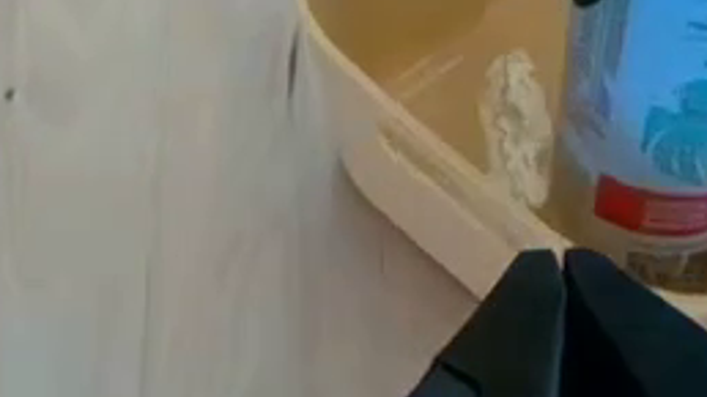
the surface at (83, 138) depth from viewpoint: 29.1 cm
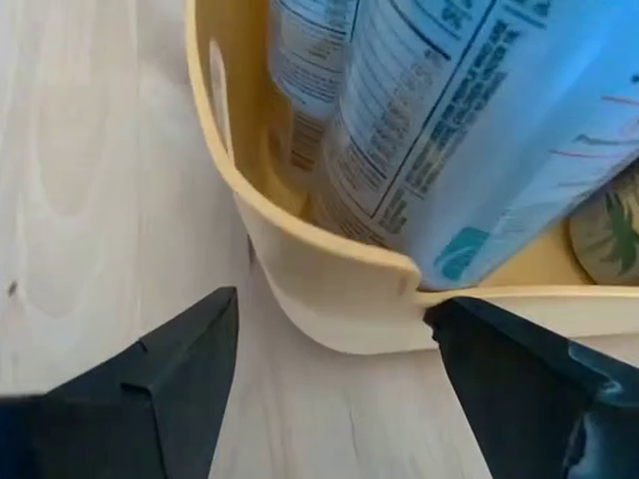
the surface at (229, 209) depth from viewpoint: 18.5 cm
